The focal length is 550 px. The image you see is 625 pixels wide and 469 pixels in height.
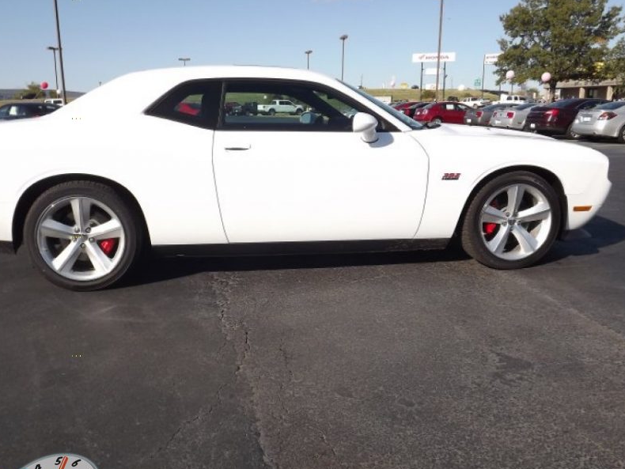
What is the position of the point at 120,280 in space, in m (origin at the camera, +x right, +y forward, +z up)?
(-1.39, 3.96, -0.33)

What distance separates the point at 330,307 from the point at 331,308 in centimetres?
3

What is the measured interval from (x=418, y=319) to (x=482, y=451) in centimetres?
134

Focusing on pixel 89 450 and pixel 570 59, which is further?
pixel 570 59

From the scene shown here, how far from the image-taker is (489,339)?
10.4 feet

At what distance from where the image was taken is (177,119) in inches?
152

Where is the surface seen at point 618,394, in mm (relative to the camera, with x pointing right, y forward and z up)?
(1414, 2600, -741)

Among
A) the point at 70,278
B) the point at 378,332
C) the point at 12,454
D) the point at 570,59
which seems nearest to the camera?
the point at 12,454

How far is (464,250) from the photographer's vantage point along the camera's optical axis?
15.5 feet

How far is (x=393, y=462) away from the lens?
2090 mm

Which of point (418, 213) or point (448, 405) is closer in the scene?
point (448, 405)

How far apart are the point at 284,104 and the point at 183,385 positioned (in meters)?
2.29

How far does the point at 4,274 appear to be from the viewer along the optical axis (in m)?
4.33

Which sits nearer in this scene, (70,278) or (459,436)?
(459,436)

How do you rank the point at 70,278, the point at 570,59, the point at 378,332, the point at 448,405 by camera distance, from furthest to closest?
1. the point at 570,59
2. the point at 70,278
3. the point at 378,332
4. the point at 448,405

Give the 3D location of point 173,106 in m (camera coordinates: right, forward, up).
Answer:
(-0.98, 3.88, 0.90)

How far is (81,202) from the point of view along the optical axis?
3.77 meters

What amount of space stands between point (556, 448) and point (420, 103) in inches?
1399

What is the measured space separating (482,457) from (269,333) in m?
1.47

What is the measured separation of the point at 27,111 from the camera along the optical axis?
15745 millimetres

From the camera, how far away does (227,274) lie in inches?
171

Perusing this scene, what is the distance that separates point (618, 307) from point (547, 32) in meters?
47.0

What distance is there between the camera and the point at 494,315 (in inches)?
139
